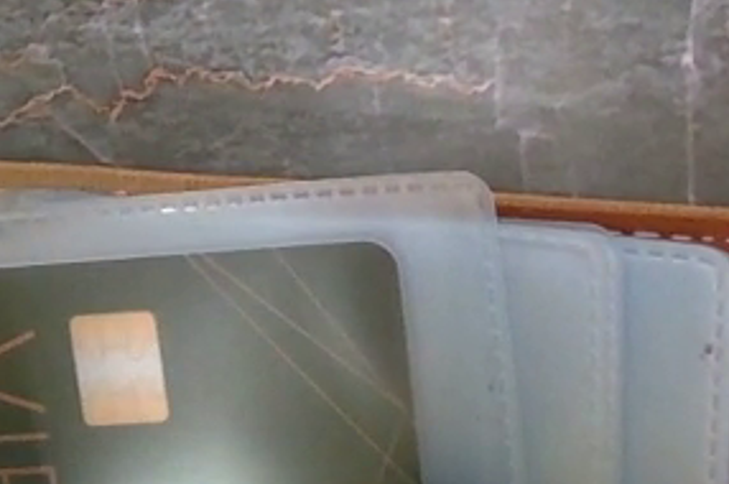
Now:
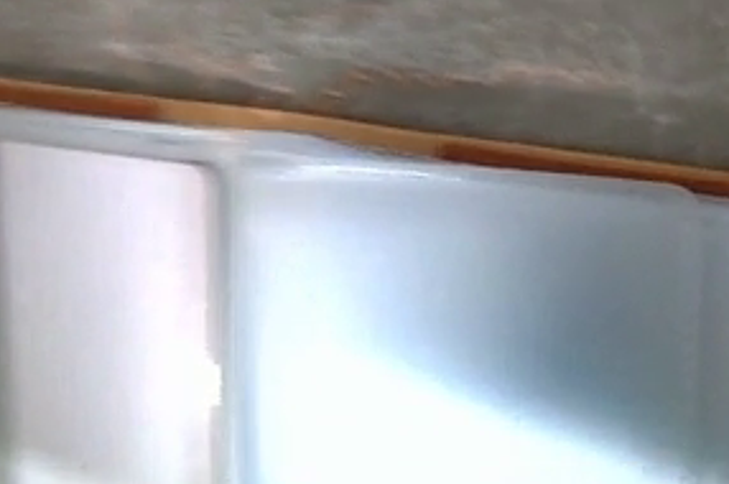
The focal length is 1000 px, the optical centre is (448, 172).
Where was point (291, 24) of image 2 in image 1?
[77, 8]
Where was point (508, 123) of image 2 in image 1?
[343, 134]
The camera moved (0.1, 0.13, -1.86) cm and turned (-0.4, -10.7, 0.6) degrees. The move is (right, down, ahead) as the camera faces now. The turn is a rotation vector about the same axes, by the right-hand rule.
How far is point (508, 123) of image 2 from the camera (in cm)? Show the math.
In image 1: (343, 134)
Lens distortion: small
With the camera's turn undone = (343, 134) rotated by (0.4, 10.7, -0.6) degrees = (530, 127)
Disparity in x = 530 - 508 = 22 px
Pixels from centre = 530 - 448 = 82 px
Depth = (focal length × move right - pixels from centre × move ahead) / disparity = (1000 × 0.1 - 82 × (-1.86)) / 22 = (100 - (-152.52)) / 22 = 252.52 / 22 = 11.5 cm
